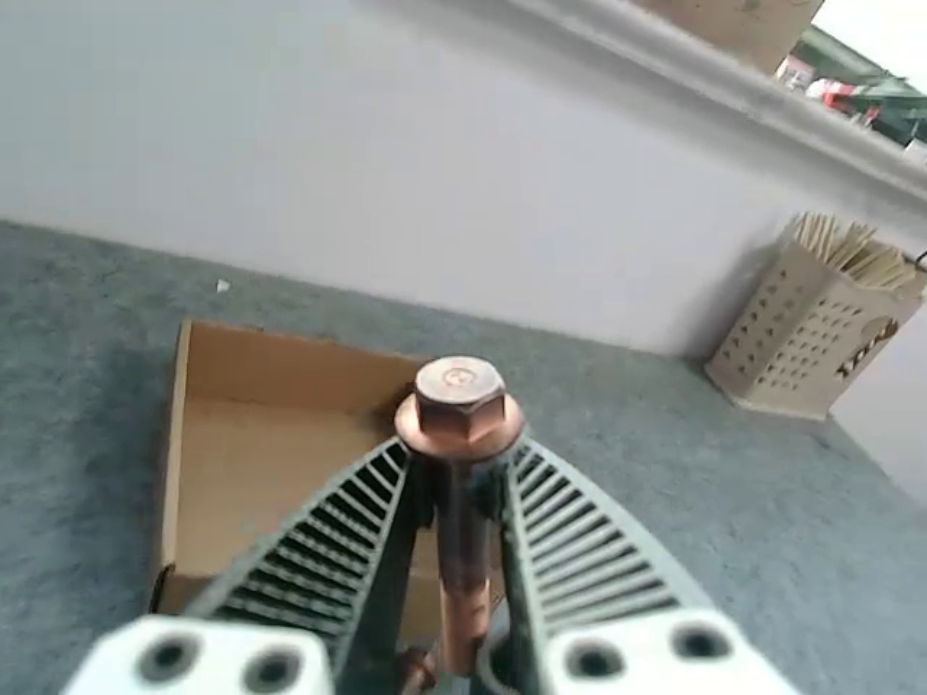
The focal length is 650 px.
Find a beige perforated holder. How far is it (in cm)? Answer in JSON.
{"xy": [808, 332], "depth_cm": 62.3}
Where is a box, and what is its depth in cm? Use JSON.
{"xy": [271, 411], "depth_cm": 38.4}
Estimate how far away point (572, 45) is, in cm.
46.6
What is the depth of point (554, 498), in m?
0.099
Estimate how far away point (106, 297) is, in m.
0.411
